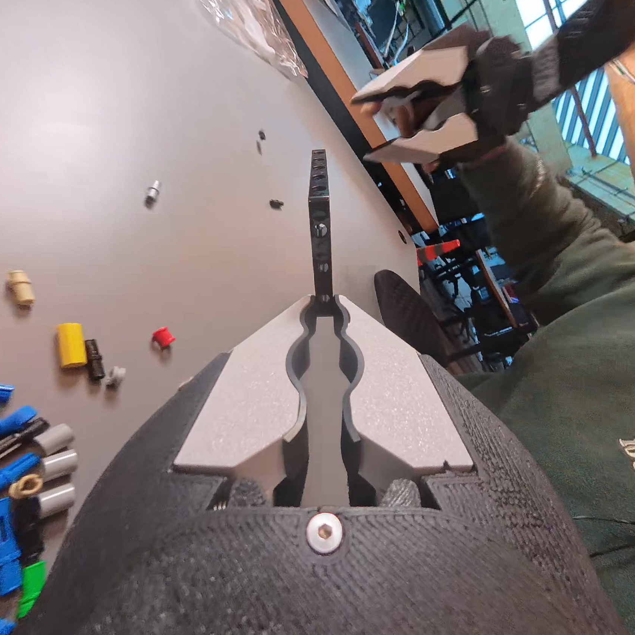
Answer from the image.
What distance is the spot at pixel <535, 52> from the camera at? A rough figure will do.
25 centimeters
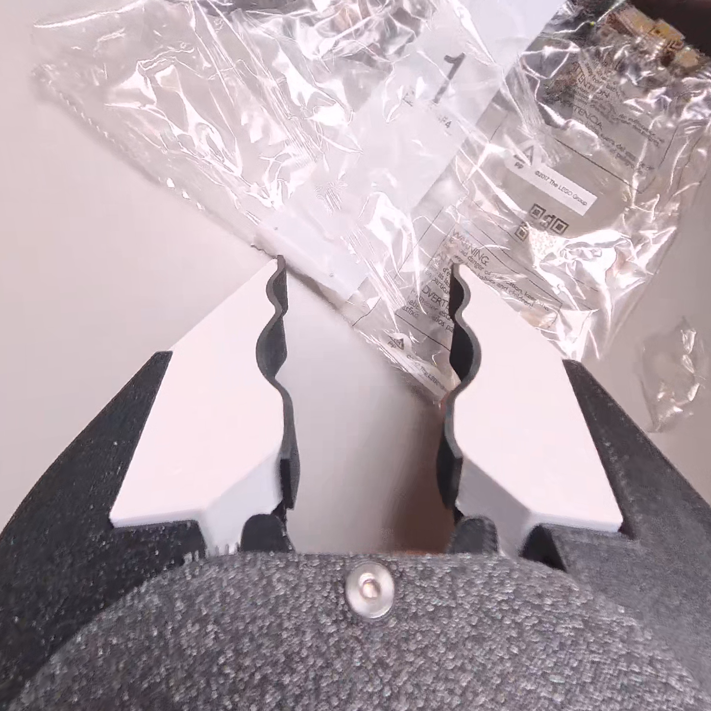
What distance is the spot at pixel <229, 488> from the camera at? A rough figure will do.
7 centimeters
